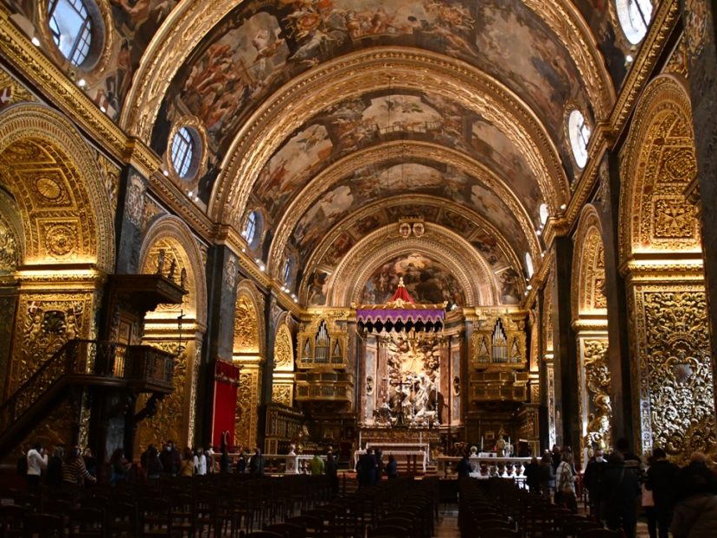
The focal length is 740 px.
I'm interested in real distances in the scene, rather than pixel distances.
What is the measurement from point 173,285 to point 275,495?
565cm

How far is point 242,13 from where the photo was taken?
1769cm

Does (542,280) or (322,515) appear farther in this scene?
(542,280)

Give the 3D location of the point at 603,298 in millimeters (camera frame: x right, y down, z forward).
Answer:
(6197, 756, 18435)

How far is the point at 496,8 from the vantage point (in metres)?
17.6

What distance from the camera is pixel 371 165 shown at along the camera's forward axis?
93.2ft

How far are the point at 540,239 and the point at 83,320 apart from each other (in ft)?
49.3

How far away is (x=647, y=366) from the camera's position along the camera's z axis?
40.8 ft

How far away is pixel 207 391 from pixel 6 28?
11.4 m

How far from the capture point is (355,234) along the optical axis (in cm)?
3241

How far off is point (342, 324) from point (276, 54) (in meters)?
14.8

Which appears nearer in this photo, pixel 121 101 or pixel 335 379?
pixel 121 101

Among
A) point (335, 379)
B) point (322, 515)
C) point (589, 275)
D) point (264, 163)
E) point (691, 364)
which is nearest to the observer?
point (322, 515)

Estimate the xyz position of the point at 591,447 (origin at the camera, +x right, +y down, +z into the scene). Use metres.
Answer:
(5.37, 4.12, 16.81)

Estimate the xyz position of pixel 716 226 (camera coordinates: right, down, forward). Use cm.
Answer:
(423, -51, 855)

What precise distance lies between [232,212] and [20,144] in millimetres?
8678

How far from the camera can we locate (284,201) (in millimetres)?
26692

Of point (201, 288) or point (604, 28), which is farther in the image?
point (201, 288)

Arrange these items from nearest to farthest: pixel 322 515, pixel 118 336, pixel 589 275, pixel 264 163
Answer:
pixel 322 515 → pixel 118 336 → pixel 589 275 → pixel 264 163

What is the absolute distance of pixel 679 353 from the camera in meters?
12.5

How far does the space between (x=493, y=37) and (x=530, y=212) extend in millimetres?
7622

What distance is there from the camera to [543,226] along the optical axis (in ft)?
77.6

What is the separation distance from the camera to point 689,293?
42.4 feet
